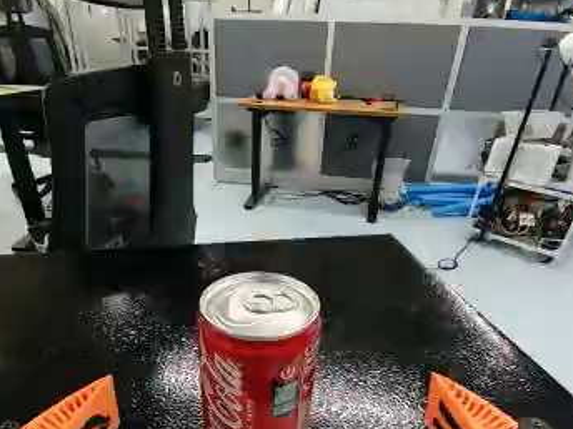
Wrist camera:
<question>For this image, determine the depth of the black office chair @ (125, 118).
A. 0.6 m B. 0.3 m</question>
<answer>A</answer>
<question>The red soda can @ (260, 393) and the wood-topped table @ (318, 103): which of them is farther from the lens?
A. the red soda can B. the wood-topped table</question>
<answer>B</answer>
<question>What's the depth to point (29, 216)?
A. 2.3 m B. 1.1 m</question>
<answer>A</answer>
<question>I need the actual distance from the wood-topped table @ (318, 103) to the black office chair @ (125, 118), not the on-screen one.
A. 1.1 m B. 2.3 m</question>
<answer>B</answer>
<question>If I'm looking through this camera, how far away is point (352, 60)?
A. 1.0 m B. 3.1 m C. 1.7 m</question>
<answer>B</answer>
<question>Would you say point (435, 351) or point (522, 145) is farther from the camera?
A. point (435, 351) B. point (522, 145)</question>
<answer>B</answer>
<question>For my depth test, please say which of point (32, 340) and point (440, 198) is the farther object.
A. point (440, 198) B. point (32, 340)</question>
<answer>A</answer>
